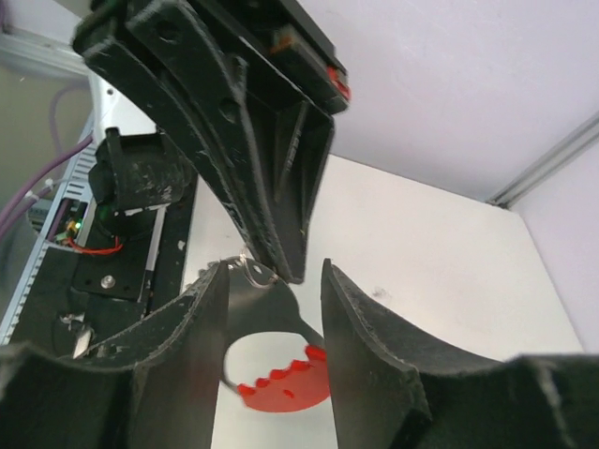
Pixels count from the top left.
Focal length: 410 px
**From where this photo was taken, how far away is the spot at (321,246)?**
Approximately 60.6 centimetres

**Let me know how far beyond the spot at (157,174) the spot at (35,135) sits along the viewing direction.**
Approximately 12.0 centimetres

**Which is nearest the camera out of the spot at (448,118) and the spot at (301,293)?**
The spot at (301,293)

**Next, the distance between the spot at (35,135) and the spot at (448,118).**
Approximately 67.9 centimetres

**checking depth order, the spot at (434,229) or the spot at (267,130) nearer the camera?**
The spot at (267,130)

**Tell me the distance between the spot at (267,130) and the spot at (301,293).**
Approximately 39.5 centimetres

